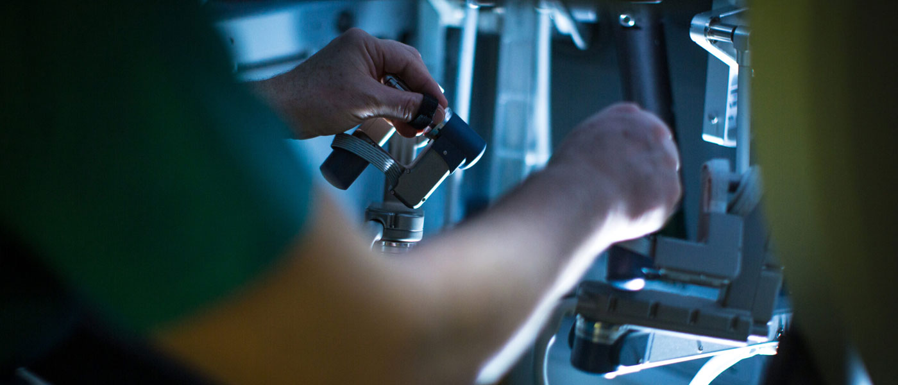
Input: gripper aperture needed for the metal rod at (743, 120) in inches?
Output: ~0.6 in
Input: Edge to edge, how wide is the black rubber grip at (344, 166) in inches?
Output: ~1.3 in
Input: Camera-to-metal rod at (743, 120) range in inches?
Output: ~31.7 in
